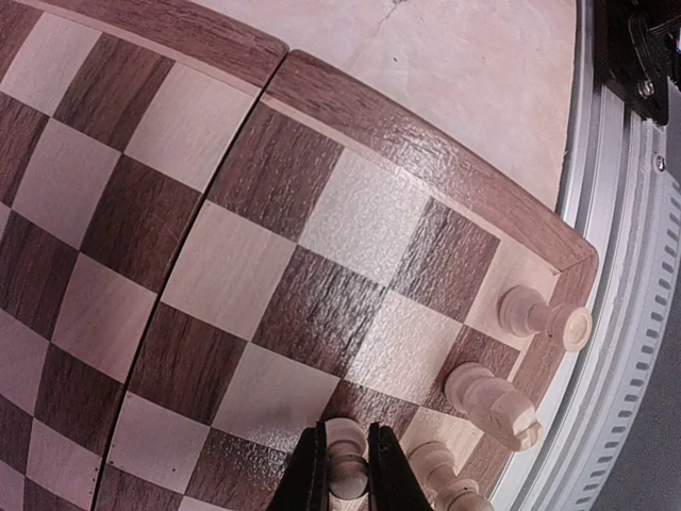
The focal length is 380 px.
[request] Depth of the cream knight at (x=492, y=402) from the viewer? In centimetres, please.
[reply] 9.4 centimetres
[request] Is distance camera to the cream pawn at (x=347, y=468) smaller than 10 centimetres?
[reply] yes
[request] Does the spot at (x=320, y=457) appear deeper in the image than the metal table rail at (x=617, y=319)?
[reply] no
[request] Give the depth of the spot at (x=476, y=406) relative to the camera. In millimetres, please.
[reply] 100 millimetres
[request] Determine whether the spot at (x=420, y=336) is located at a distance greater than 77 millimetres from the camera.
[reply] yes
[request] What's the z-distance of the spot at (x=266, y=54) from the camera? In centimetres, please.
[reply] 9.8 centimetres
